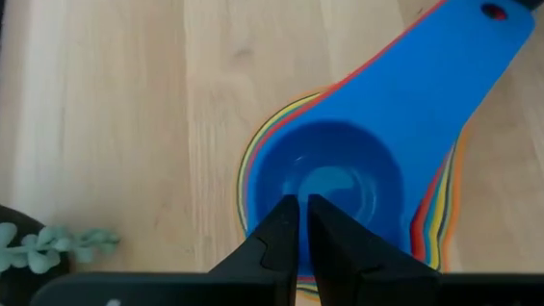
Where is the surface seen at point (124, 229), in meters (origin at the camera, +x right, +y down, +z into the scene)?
(-0.095, 0.049, 0.200)

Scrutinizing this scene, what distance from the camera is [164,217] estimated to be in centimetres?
19.6

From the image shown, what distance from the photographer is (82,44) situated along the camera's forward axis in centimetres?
24.0

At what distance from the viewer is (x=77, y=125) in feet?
0.741

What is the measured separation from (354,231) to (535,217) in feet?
0.447

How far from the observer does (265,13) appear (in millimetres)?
211

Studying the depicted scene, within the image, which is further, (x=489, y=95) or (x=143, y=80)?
(x=143, y=80)

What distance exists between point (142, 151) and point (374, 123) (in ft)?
0.520

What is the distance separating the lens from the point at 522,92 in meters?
0.166

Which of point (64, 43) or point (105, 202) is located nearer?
point (105, 202)

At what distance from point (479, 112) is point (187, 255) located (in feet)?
0.613

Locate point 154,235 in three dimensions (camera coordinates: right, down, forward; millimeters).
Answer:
(-73, 52, 195)

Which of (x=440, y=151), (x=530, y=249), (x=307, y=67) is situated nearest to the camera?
(x=440, y=151)

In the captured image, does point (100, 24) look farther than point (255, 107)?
Yes

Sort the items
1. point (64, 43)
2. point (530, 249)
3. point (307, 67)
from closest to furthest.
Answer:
point (530, 249), point (307, 67), point (64, 43)

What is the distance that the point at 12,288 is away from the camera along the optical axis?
0.142 meters

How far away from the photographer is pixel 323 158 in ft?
0.377

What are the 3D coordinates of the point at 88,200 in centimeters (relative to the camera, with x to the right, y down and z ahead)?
(-12.4, 3.2, 21.1)

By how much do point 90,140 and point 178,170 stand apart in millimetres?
73

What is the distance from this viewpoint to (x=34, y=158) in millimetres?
228

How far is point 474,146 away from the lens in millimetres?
166

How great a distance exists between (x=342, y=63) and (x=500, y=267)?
0.455 feet

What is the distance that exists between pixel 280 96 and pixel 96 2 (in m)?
0.173
